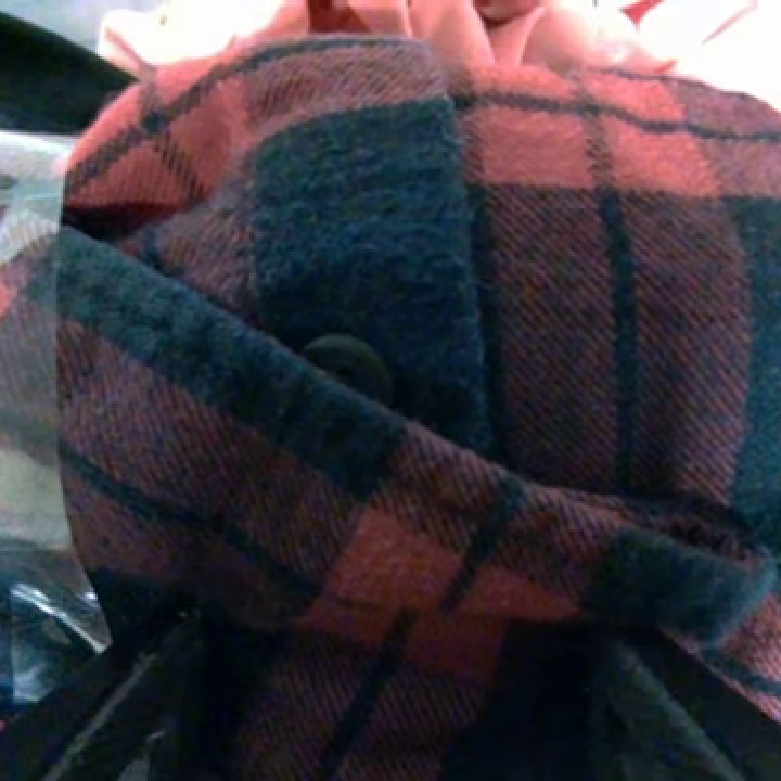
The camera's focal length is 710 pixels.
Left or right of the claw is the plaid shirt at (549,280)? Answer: right
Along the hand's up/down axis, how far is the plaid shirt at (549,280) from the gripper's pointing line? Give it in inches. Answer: 1.9 up
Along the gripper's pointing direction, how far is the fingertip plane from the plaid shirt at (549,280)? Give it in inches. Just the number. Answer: 0.3
